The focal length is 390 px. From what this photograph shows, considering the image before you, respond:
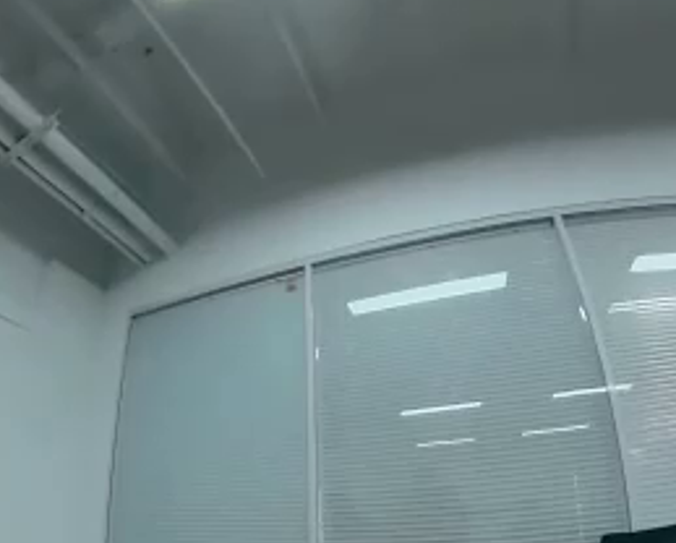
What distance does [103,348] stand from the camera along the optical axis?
2140 mm

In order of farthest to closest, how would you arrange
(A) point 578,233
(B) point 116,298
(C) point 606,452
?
(B) point 116,298 > (A) point 578,233 > (C) point 606,452

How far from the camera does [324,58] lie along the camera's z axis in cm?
245.7

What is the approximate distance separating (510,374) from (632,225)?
0.900 meters

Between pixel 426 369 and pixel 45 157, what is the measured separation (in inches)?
79.58

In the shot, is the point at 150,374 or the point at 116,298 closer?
the point at 150,374

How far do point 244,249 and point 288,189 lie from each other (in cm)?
44.6

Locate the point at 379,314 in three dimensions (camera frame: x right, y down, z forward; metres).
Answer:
(0.177, 0.176, 1.684)

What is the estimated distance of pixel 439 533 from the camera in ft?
3.629

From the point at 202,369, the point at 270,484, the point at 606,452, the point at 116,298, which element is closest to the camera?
the point at 606,452

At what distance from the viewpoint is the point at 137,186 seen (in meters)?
2.752

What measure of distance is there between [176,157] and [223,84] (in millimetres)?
592

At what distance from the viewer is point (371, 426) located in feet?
4.605

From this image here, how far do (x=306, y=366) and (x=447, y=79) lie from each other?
2.019 m

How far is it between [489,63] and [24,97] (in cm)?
252.0

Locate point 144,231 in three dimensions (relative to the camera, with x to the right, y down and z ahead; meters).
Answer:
(-1.103, -0.281, 2.216)

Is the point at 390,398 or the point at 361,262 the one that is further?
the point at 361,262

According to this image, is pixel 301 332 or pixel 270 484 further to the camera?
pixel 301 332

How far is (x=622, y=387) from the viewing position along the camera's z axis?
1.225 m

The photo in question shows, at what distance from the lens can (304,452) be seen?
141.7 centimetres

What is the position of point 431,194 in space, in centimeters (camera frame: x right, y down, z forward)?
(44.9, -37.9, 198.4)

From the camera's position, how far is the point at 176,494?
1.462 m

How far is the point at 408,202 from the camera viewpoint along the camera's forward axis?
199.9 centimetres
